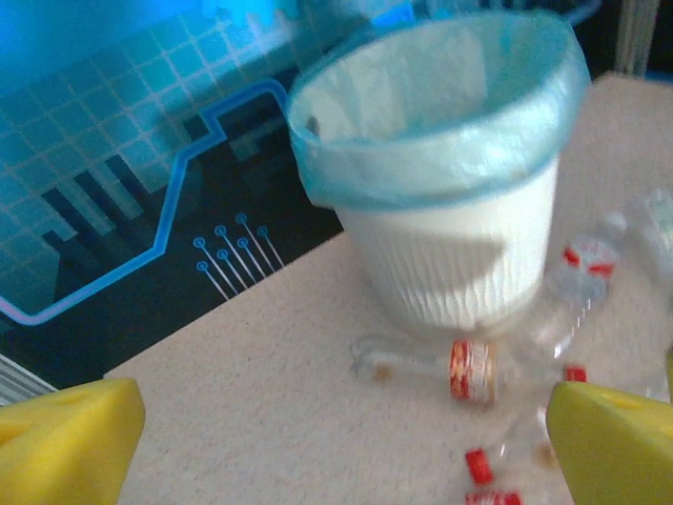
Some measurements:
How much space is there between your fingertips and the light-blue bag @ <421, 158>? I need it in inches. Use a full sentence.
The distance from the fingertips to the light-blue bag @ <421, 158> is 9.5 inches.
